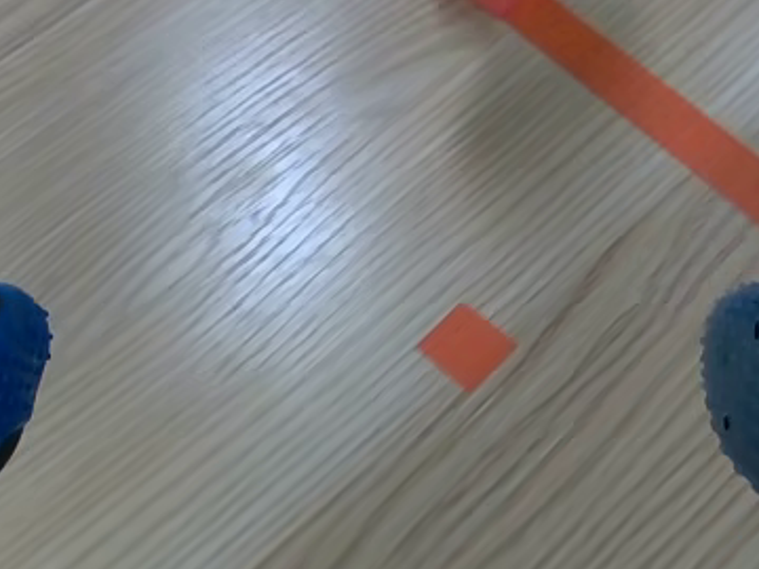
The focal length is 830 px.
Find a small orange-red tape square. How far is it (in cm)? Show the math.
Pixel: (466, 348)
Endpoints: (439, 322), (495, 370)
Size in the image = √((495 − 439)² + (370 − 322)²) = 74 px
Actual size ≈ 2.0 cm
Depth = focal length × actual size / size in the image = 830 × 2.0 / 74 = 22.4 cm
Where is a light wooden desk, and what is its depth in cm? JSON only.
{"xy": [157, 81], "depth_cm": 26.7}
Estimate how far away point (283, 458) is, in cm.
22.0
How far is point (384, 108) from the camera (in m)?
0.260
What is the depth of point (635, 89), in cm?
25.9
